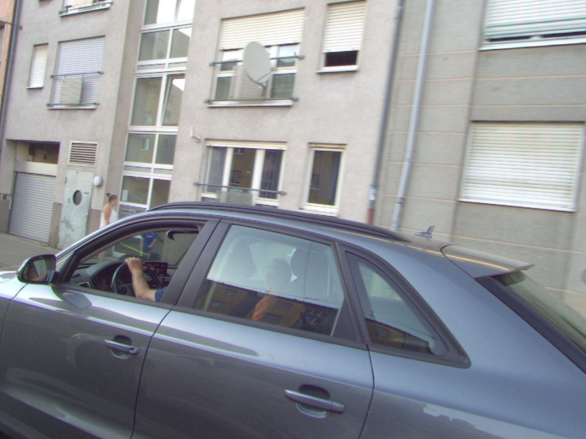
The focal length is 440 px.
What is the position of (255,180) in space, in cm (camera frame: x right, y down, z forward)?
(-82, -81, 947)

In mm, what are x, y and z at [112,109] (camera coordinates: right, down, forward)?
(-4894, -2868, 11635)

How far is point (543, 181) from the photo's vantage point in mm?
7108

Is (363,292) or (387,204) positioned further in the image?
(387,204)

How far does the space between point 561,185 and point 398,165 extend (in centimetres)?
248

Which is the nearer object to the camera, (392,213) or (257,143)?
(392,213)

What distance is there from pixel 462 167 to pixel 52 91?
1193cm

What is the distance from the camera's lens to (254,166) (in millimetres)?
9943

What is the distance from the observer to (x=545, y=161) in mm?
7093

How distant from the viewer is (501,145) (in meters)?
7.42

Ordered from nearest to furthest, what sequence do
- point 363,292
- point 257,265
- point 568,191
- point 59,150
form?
point 257,265, point 363,292, point 568,191, point 59,150

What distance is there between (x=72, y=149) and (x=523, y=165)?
37.2 ft

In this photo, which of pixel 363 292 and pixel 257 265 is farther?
pixel 363 292

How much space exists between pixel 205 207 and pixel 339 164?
326 cm

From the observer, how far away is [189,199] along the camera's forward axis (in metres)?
10.2

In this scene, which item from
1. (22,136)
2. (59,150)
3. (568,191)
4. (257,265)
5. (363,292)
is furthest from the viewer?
(59,150)

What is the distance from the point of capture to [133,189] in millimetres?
12486

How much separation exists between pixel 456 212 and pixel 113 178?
8.82m

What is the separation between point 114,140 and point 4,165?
5.29 meters

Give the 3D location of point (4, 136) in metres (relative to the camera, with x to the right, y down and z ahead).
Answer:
(-9.56, -2.63, 13.99)

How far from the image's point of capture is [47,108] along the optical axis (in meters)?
13.0

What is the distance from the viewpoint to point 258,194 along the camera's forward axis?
944 cm

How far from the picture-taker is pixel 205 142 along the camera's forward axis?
10.1 m
